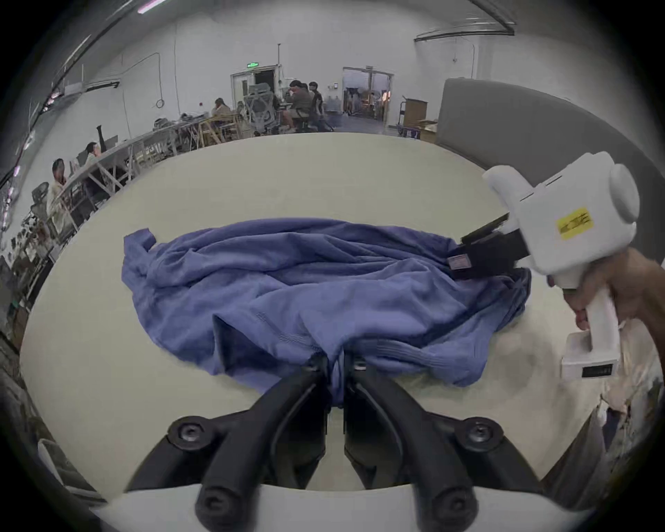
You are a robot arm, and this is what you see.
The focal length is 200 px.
Prompt: What depth would a depth sensor at the camera report for the surface at <426, 126>?
Response: ~337.4 cm

Prompt: What depth would a depth sensor at the camera report for the surface at <232, 161>?
Response: ~59.4 cm

Prompt: What depth would a depth sensor at the camera report for the surface at <411, 198>?
Response: ~38.0 cm

Prompt: What depth would a depth sensor at the camera report for the surface at <323, 137>?
Response: ~88.7 cm

